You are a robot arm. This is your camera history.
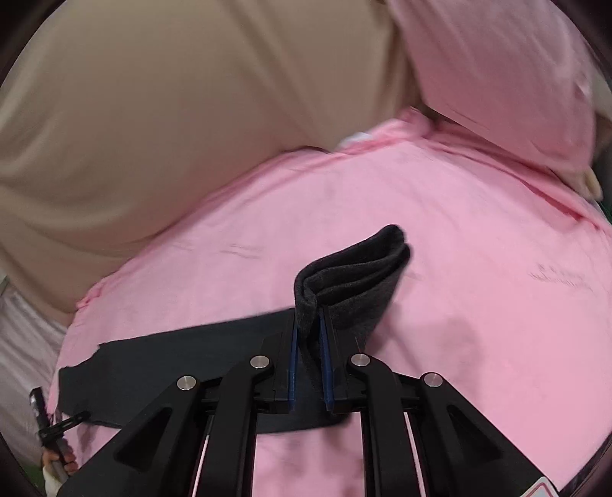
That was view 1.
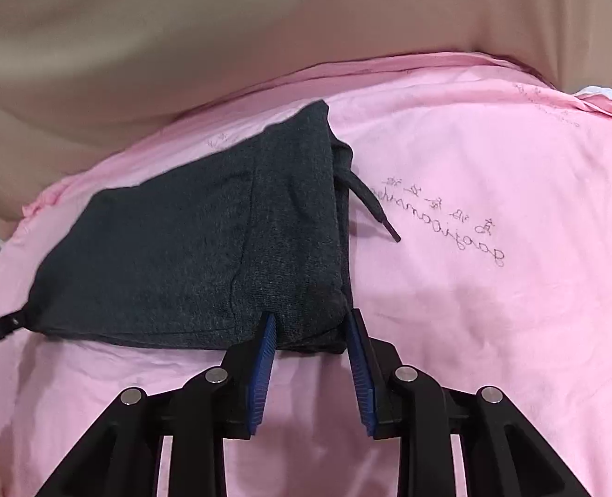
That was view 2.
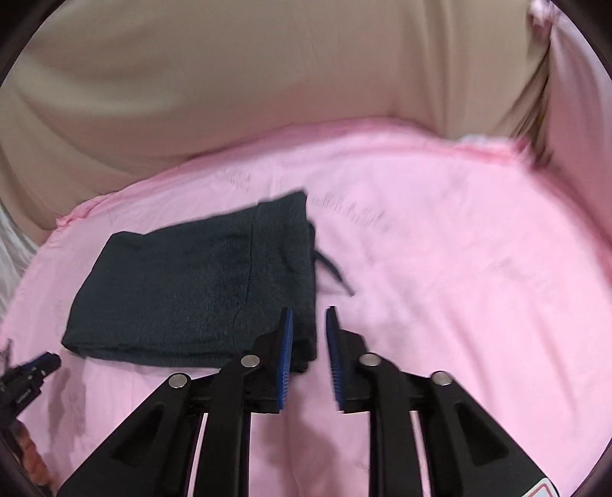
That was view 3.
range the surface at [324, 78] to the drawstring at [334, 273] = 28.2 cm
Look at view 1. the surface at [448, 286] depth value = 18.9 cm
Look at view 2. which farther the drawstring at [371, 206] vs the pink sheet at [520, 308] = the drawstring
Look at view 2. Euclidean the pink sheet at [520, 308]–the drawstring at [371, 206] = 10.7 cm
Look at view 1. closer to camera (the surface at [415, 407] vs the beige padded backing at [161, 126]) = the surface at [415, 407]
